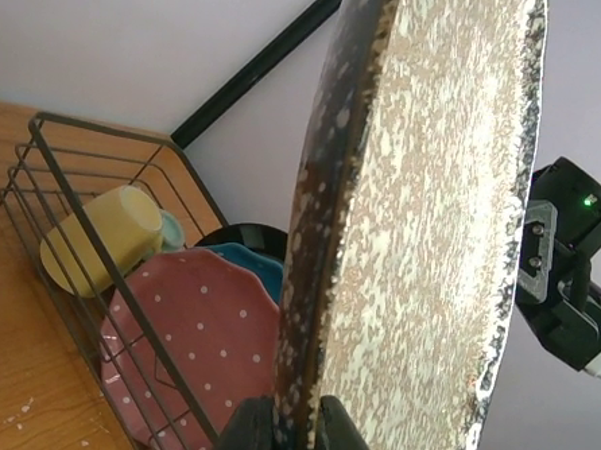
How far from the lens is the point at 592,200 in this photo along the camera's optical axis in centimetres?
41.7

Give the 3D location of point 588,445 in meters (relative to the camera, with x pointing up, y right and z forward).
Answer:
(-0.349, 0.455, 0.839)

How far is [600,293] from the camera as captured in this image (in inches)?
18.81

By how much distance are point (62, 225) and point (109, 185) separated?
23.3 cm

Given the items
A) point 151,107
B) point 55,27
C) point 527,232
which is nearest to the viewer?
point 527,232

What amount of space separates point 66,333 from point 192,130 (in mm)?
605

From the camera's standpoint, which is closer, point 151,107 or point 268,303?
point 268,303

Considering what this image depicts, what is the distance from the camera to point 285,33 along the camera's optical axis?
95.9cm

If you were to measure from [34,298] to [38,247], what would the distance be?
0.07 meters

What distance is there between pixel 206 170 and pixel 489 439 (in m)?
0.71

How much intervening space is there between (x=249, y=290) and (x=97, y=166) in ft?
1.27

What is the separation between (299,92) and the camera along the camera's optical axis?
984mm

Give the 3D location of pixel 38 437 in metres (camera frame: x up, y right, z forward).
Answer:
(-0.170, -0.210, 0.407)

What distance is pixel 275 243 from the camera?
55.1cm

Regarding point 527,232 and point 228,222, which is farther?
point 228,222

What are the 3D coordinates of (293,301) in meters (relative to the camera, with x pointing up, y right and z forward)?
(-0.011, -0.001, 0.079)

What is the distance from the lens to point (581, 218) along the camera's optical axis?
16.69 inches

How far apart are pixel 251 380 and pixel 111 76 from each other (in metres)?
0.51

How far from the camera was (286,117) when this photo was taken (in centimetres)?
99.4

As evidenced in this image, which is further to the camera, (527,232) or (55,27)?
(55,27)

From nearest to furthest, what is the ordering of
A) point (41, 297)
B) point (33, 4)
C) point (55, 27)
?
point (41, 297) → point (33, 4) → point (55, 27)

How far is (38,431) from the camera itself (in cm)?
41.1

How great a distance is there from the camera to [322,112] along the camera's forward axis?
3.28 inches
